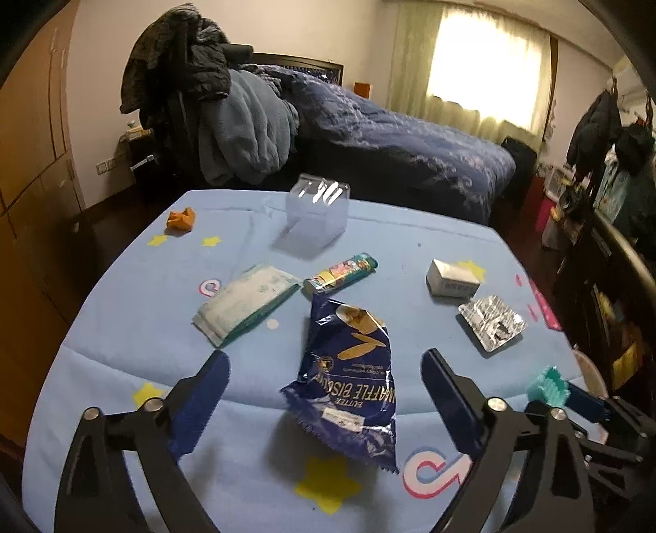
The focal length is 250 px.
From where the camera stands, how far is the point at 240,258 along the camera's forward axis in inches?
10.12

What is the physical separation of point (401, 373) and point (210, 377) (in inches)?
5.47

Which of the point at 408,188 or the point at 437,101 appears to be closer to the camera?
the point at 408,188

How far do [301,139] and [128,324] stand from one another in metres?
0.79

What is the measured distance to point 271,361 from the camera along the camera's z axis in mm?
174

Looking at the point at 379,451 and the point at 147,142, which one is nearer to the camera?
the point at 379,451

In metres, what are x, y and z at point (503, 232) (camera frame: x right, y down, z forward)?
(1.427, -0.396, 1.591)

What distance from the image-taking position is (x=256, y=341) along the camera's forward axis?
0.606 feet

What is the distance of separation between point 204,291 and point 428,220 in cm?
33.7

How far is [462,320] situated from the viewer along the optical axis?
0.721 feet

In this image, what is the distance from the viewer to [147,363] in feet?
0.51

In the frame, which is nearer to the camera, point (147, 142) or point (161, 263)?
point (161, 263)

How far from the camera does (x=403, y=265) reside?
0.27 m

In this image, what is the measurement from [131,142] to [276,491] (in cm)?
179.9

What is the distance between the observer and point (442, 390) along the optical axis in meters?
0.09

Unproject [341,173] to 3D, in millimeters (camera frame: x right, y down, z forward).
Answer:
(56, -338, 732)

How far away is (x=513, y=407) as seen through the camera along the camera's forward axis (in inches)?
5.84

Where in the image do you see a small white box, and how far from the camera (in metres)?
(452, 278), 0.229 metres

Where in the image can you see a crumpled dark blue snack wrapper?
[349, 381]
